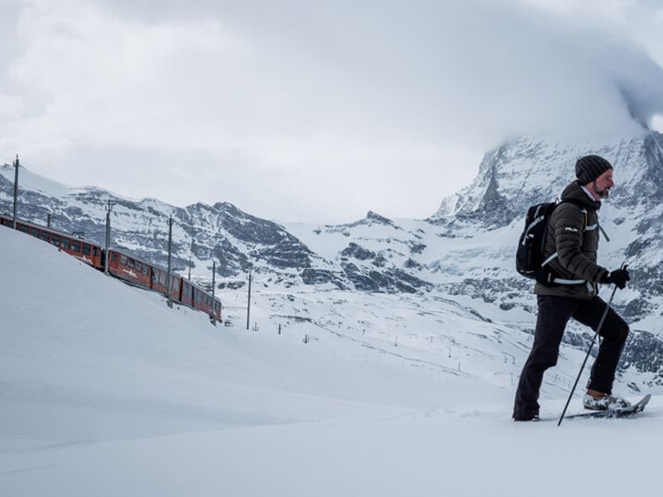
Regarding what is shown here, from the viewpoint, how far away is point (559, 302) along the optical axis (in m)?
7.02

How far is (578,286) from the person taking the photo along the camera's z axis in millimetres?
6929

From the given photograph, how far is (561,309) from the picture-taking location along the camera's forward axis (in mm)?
7000

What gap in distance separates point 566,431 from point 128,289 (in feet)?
105

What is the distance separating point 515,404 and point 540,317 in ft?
2.70

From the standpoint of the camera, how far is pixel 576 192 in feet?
22.7

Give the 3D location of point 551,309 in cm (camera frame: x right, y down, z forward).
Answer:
(189, 53, 702)

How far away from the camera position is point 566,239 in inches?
263

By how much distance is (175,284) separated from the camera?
44.4 m

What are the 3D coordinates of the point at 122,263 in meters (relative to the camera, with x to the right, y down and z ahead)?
(-9.79, 0.59, 42.68)

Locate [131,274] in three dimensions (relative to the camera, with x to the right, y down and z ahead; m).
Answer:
(-9.30, 1.12, 42.49)

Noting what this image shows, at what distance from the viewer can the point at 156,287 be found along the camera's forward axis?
144ft

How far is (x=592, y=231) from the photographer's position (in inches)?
276

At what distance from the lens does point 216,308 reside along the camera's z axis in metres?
50.6
